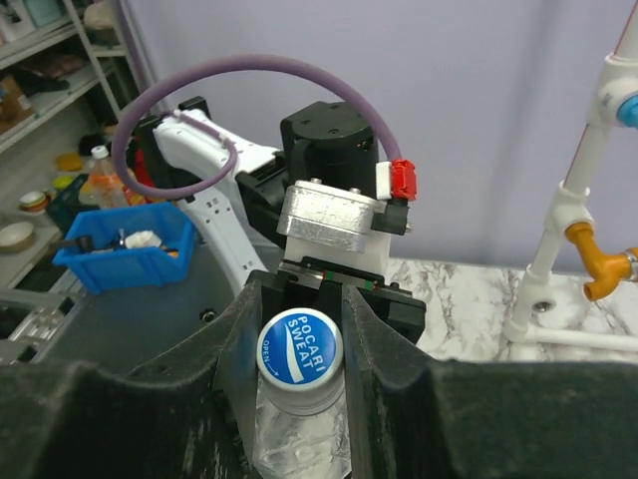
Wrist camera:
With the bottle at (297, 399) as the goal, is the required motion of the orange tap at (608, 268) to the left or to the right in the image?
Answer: Left
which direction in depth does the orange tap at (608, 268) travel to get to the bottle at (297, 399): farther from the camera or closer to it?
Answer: Closer
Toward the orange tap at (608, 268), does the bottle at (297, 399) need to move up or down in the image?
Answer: Up
